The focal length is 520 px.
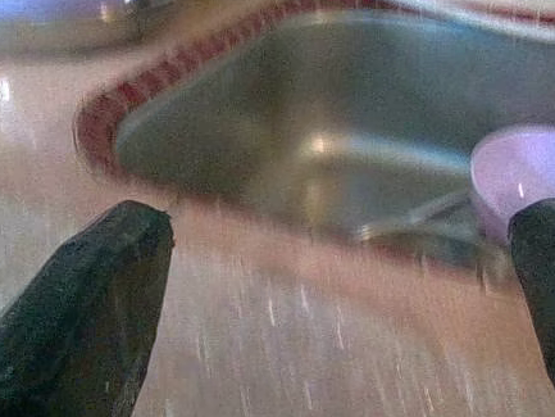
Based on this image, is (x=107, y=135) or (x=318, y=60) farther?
(x=318, y=60)

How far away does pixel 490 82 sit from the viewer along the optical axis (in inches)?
17.22

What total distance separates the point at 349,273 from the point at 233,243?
42mm

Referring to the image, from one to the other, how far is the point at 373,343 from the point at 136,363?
0.082 m

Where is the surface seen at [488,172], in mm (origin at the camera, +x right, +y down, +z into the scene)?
(171, -29, 406)

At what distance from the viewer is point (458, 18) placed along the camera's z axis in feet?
1.389

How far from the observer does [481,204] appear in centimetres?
37.0

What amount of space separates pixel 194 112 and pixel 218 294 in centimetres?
21.4

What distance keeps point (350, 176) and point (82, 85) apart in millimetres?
267

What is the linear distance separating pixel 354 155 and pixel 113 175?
1.040 feet

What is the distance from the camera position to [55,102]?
28.2 cm

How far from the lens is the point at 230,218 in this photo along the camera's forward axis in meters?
0.195

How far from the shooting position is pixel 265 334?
150mm

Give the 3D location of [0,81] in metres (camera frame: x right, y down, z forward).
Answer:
(-0.162, -0.074, 0.304)

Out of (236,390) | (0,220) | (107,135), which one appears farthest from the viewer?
(107,135)

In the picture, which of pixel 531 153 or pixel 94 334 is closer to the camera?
pixel 94 334

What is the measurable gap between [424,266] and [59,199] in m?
0.142

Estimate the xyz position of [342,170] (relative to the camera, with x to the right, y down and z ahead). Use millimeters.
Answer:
(63, -37, 495)

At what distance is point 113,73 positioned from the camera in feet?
1.028

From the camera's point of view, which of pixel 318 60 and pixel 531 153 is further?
pixel 318 60

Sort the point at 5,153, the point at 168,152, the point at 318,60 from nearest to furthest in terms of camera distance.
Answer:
1. the point at 5,153
2. the point at 168,152
3. the point at 318,60

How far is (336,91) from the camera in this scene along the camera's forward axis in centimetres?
48.7

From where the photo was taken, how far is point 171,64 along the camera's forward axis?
0.332 meters
